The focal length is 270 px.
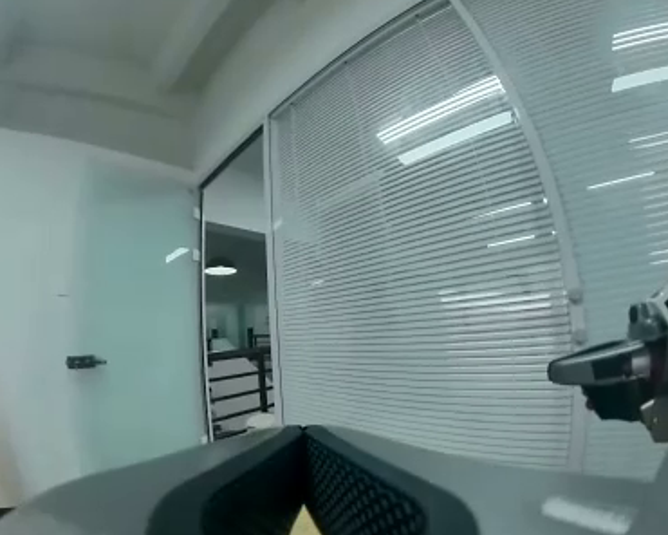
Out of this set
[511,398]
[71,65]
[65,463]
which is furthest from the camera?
[71,65]

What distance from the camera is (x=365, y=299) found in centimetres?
99.3

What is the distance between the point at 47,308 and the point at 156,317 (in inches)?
27.71

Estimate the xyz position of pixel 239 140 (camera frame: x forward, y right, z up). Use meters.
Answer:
(1.599, -0.588, 0.830)

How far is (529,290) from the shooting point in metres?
0.672

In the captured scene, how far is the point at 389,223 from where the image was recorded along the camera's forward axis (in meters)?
0.964

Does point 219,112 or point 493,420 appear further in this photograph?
point 219,112

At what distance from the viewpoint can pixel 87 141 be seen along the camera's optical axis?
1.396 metres

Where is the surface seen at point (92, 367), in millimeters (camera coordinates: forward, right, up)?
(1204, -1444, -608)

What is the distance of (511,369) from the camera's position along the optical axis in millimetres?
672

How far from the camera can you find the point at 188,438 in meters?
1.568

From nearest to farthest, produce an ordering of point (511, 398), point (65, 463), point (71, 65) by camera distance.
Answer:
point (511, 398), point (65, 463), point (71, 65)

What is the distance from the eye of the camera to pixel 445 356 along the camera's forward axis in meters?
0.795

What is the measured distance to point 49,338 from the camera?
1048 millimetres

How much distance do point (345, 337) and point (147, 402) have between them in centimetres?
146.3

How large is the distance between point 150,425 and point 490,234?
2110mm

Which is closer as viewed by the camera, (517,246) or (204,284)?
(517,246)

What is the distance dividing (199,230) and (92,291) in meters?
0.911

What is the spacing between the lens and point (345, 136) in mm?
1117

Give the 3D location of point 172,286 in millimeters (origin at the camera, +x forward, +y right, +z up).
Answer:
(1720, -1142, -129)

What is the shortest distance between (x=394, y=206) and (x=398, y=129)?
0.300m

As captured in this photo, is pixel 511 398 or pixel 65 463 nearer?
pixel 511 398

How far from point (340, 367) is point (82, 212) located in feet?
6.033
